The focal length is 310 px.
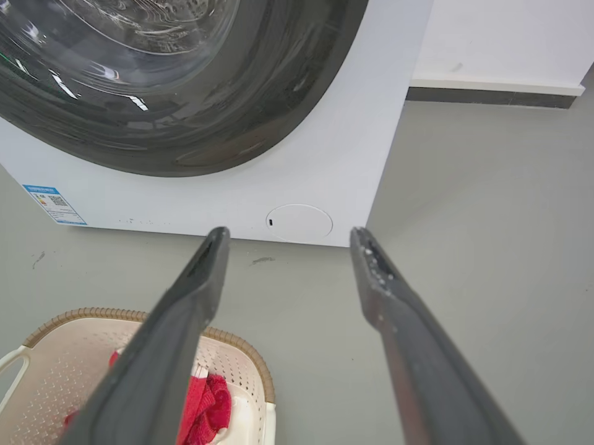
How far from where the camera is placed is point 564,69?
856 mm

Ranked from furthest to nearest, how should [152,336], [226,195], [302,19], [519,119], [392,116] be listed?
[519,119] > [226,195] > [392,116] > [302,19] > [152,336]

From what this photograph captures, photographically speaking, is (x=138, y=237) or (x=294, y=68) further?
(x=138, y=237)

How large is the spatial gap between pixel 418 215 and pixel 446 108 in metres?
0.47

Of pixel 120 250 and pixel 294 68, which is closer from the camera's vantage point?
pixel 294 68

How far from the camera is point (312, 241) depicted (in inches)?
22.84

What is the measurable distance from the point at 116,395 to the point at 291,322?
1.597 feet

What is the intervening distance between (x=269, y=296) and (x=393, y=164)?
0.46m

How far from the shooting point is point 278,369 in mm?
478

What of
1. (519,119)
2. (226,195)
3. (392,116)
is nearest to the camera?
(392,116)

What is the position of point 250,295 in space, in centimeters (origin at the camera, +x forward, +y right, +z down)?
(55.8, -8.6, 13.4)

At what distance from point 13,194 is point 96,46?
0.63 metres

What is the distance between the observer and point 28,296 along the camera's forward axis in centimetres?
55.0

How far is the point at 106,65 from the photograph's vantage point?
1.167 feet

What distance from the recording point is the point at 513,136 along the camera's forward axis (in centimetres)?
84.8

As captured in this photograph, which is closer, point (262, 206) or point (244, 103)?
point (244, 103)

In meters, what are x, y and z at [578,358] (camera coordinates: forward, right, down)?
(0.481, 0.443, 0.215)

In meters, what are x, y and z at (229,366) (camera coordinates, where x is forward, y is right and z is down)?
(0.400, -0.089, 0.190)

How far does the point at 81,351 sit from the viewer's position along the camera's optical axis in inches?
15.68

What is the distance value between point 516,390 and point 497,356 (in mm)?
51

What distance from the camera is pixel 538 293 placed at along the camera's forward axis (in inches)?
21.75

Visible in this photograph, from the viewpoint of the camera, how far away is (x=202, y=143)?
0.36 meters

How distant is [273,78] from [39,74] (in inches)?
11.23
